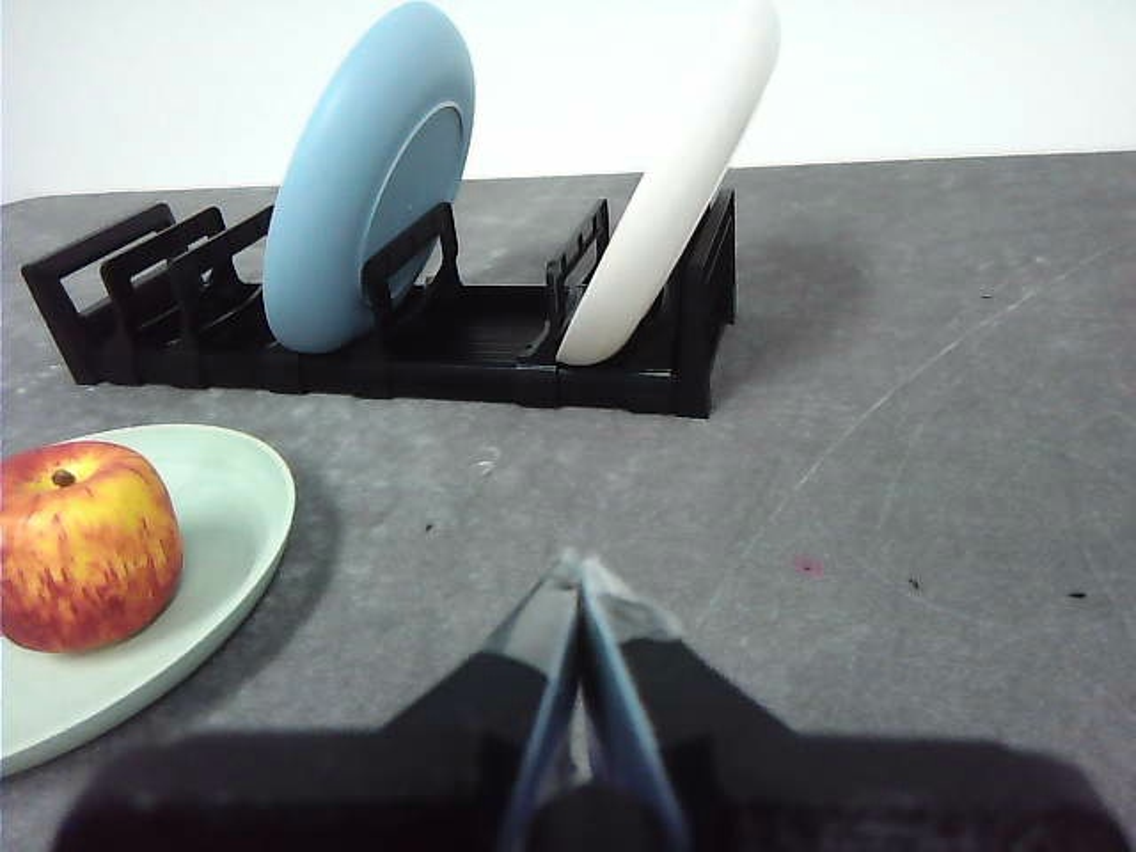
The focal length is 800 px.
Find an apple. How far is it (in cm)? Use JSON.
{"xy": [89, 522], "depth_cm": 27.3}
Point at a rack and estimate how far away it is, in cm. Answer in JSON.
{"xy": [180, 320], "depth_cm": 50.3}
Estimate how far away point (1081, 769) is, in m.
0.22
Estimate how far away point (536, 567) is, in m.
0.32
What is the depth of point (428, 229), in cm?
47.0
